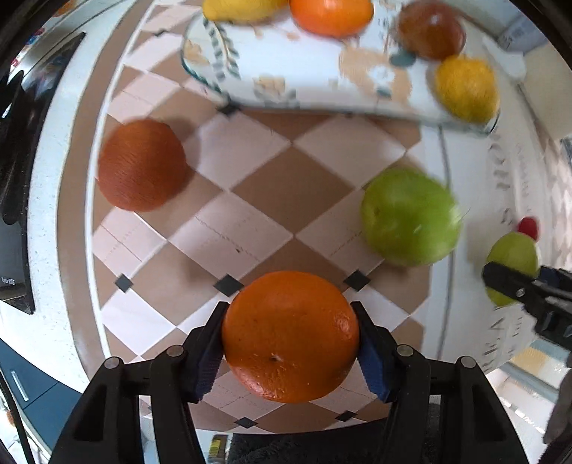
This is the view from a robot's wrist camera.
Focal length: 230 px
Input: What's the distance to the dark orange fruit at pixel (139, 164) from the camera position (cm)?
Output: Roughly 10 centimeters
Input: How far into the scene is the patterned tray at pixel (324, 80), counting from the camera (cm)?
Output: Roughly 14 centimeters
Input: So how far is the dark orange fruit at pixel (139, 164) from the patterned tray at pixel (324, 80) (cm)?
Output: Roughly 14 centimeters
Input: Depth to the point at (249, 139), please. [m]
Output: Roughly 0.15 meters
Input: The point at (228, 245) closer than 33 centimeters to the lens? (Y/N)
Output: Y
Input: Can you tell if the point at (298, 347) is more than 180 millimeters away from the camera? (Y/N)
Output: N
